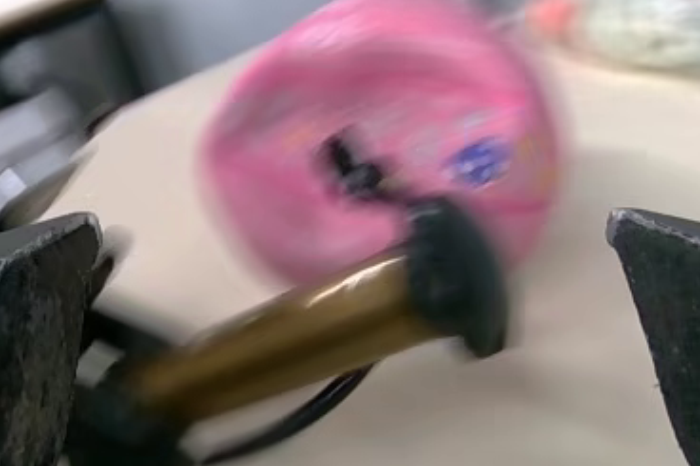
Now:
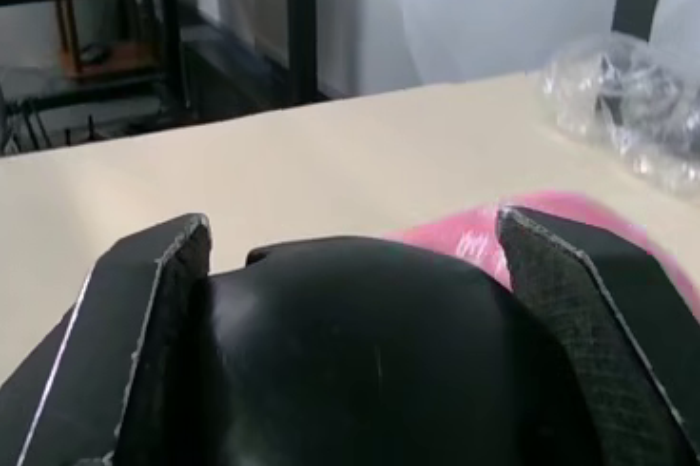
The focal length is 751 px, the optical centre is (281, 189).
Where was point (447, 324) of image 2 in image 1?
on the gripper
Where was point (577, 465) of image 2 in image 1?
on the gripper
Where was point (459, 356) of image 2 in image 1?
on the gripper
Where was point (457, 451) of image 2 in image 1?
on the gripper
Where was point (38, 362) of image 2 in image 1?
on the gripper
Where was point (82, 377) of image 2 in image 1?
on the gripper
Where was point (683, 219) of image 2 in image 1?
hidden
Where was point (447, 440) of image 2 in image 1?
on the gripper
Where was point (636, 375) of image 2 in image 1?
on the gripper
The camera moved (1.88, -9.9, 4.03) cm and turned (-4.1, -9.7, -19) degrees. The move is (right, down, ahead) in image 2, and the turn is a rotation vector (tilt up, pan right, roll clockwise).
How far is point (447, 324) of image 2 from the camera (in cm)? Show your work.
In image 1: it moves with the camera, so can't triangulate
Depth ≈ 7.6 cm
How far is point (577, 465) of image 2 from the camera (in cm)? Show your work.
In image 1: it moves with the camera, so can't triangulate
Depth ≈ 6.8 cm
